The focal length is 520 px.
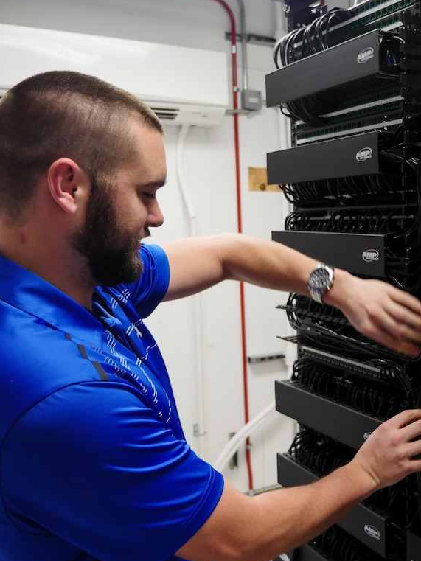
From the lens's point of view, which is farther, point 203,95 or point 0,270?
point 203,95

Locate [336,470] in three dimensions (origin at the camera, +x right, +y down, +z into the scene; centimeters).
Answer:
(22, 33, 91)

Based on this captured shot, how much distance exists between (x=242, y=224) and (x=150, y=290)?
4.98ft

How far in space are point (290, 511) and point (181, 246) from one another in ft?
2.16

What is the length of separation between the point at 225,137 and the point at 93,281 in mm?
1881

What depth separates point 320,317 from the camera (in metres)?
1.20

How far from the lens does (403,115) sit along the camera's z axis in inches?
37.4

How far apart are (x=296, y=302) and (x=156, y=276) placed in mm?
358

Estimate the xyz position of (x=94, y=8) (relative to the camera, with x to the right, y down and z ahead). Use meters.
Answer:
(-0.50, -1.17, 2.24)

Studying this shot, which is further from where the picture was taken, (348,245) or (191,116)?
(191,116)

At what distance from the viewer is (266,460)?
2.77m

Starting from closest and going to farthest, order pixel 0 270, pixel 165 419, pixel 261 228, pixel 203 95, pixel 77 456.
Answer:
pixel 77 456 → pixel 0 270 → pixel 165 419 → pixel 203 95 → pixel 261 228

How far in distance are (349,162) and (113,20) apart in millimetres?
1705

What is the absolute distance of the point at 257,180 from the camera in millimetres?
2665

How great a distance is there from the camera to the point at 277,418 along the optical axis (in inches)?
110

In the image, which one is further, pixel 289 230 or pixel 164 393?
pixel 289 230

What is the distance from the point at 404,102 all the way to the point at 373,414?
0.60 metres

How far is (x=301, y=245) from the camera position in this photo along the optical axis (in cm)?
120

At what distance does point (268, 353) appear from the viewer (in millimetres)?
2748

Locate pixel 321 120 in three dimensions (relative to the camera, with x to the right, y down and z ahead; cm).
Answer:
(25, -36, 119)

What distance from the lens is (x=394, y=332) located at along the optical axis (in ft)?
3.03

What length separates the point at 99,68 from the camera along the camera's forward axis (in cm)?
210

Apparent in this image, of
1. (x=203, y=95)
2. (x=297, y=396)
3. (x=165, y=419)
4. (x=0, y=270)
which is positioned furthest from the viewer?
(x=203, y=95)
